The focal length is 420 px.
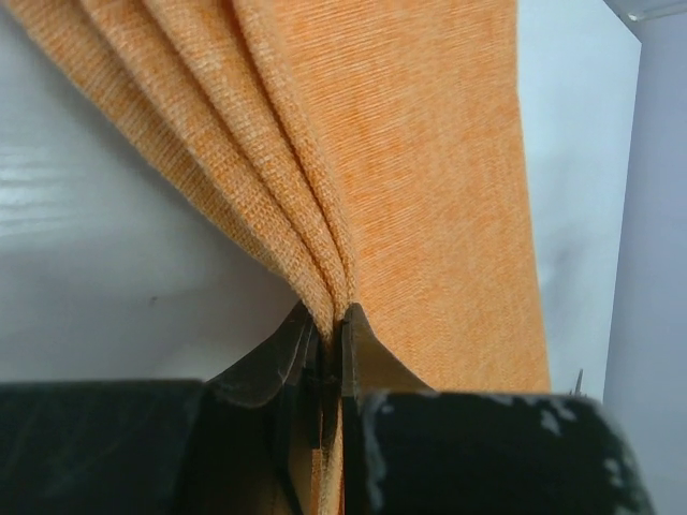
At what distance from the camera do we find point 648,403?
704 millimetres

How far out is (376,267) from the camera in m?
0.195

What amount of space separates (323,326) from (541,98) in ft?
1.070

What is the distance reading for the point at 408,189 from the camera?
0.200m

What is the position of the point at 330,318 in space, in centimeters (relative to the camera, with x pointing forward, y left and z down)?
(12.1, 0.3, 1.6)

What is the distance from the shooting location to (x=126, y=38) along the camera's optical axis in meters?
0.105

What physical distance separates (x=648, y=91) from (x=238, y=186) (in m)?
0.775

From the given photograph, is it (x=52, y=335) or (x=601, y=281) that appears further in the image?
(x=601, y=281)

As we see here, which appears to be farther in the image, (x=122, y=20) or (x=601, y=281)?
(x=601, y=281)

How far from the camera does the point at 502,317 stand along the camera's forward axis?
0.917ft

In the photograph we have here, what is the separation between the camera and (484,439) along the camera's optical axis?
0.101 feet

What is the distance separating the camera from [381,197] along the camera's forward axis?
0.189m

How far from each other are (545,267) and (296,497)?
0.384 metres

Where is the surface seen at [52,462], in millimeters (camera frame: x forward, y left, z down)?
(31, 21, 15)

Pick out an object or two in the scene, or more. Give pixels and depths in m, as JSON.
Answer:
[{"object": "woven orange cloth", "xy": [418, 161], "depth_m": 0.201}]

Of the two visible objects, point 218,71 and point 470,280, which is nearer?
point 218,71

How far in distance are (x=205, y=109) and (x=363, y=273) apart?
101 millimetres

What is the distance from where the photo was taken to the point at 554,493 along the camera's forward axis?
29mm
